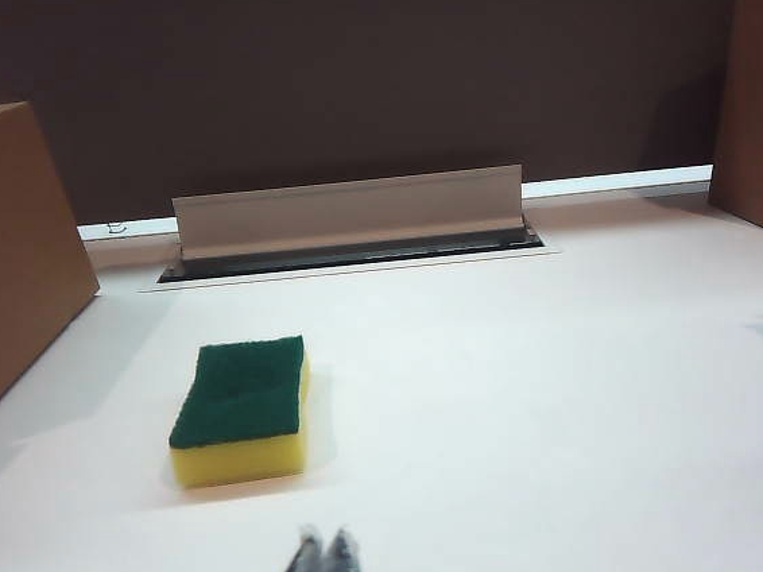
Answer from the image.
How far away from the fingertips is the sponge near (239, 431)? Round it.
approx. 10 inches

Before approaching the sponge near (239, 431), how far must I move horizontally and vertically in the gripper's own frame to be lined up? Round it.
left: 3 inches, then down: 6 inches

